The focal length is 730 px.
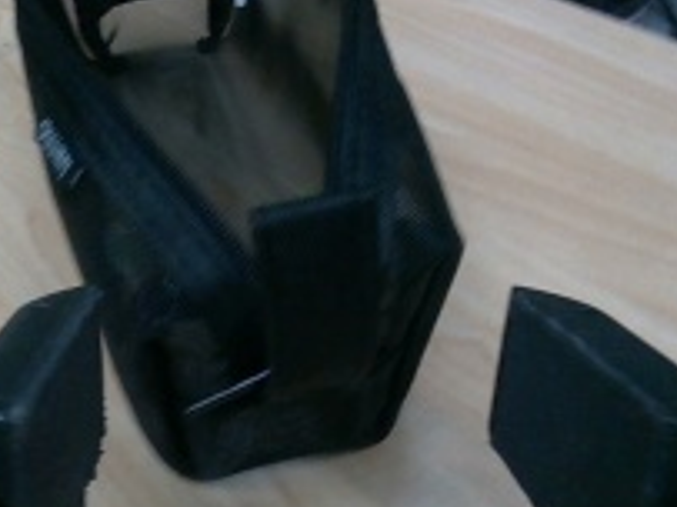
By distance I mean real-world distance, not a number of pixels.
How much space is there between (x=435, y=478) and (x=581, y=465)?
88mm

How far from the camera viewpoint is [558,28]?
1.079 feet

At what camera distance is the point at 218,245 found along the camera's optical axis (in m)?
0.12

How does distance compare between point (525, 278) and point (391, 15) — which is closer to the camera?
point (525, 278)

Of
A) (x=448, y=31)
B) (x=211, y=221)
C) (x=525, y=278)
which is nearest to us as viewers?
(x=211, y=221)

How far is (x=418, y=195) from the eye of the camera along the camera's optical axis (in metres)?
0.14

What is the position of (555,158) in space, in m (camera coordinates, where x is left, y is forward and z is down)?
(-0.072, 0.262, -0.032)

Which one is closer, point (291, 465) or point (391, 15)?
point (291, 465)

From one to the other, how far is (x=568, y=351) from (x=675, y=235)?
16.7 cm

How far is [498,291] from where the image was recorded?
8.42 inches

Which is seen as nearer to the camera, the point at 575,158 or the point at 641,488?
the point at 641,488

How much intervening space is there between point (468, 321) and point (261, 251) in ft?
0.35

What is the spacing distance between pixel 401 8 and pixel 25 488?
30.6 centimetres

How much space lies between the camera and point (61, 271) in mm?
206

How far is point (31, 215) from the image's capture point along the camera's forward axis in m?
0.22

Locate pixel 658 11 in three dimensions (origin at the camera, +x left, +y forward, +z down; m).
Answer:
(-0.629, 1.597, -0.479)

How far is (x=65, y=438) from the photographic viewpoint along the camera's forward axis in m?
0.08

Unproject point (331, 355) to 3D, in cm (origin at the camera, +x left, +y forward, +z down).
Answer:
(0.1, 13.0, 1.8)

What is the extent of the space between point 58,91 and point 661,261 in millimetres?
176

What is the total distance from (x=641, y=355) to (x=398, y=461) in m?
0.10

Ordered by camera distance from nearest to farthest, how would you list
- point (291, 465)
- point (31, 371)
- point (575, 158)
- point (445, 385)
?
point (31, 371), point (291, 465), point (445, 385), point (575, 158)

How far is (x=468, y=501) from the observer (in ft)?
0.54

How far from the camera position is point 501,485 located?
0.17 m
